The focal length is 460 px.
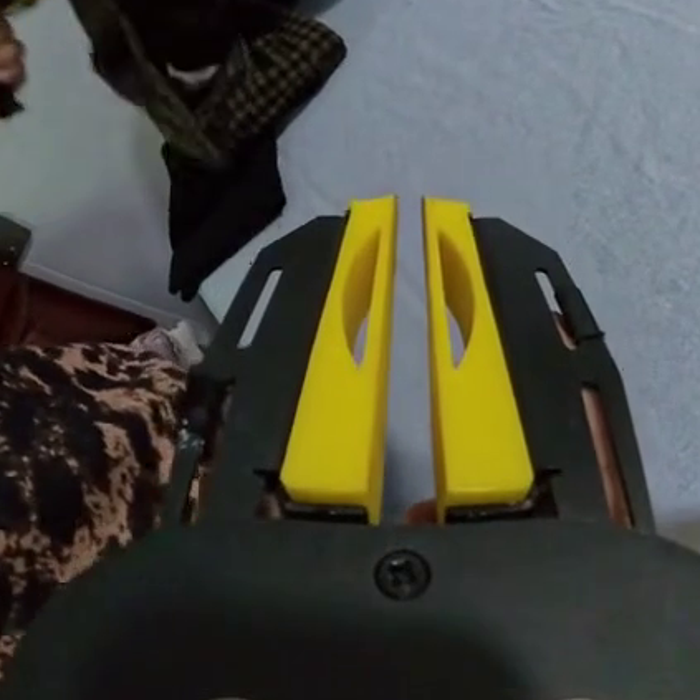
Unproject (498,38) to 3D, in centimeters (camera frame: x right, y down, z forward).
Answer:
(14.0, -29.1, 35.2)

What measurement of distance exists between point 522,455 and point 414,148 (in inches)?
15.29

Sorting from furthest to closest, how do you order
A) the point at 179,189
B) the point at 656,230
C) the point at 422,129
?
the point at 179,189, the point at 422,129, the point at 656,230

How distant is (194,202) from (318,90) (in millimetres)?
225

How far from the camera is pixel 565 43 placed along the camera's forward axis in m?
0.308

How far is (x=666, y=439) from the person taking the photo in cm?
24.5

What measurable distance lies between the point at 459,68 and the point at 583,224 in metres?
0.213

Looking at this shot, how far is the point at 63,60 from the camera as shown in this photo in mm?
774

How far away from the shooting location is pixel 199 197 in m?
0.577

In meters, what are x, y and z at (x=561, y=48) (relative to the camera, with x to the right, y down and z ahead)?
(0.183, -0.253, 0.309)

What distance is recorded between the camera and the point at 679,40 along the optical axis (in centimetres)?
24.2

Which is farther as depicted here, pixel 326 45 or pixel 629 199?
pixel 326 45

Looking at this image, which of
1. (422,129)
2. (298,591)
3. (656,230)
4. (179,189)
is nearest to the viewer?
(298,591)

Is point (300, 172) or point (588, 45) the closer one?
point (588, 45)

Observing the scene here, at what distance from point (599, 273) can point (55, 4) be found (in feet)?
3.598

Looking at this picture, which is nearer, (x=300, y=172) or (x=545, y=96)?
(x=545, y=96)

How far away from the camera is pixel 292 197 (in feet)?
1.609

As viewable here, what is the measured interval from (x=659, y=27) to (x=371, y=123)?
298mm

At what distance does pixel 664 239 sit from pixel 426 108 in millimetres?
259

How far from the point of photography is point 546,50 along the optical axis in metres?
0.318

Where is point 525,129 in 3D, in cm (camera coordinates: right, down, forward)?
(14.4, -17.5, 32.6)

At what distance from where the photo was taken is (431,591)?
0.052m

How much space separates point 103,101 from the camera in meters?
0.904
